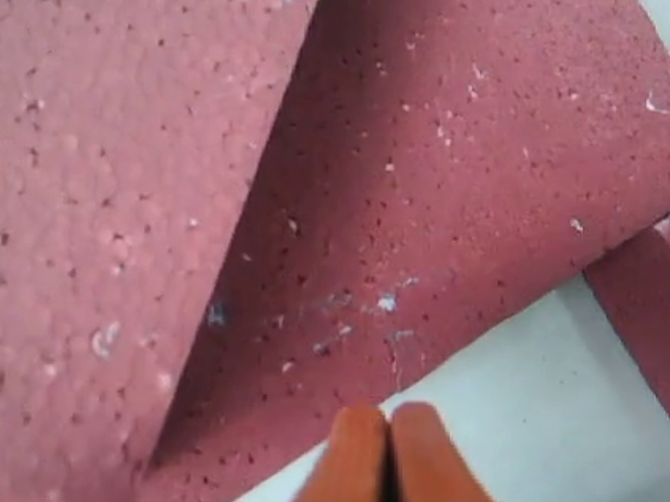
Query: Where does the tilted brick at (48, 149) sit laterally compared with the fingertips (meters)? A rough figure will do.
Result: Left 0.06 meters.
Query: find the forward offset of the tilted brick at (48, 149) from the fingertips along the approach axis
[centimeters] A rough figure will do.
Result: 4 centimeters.
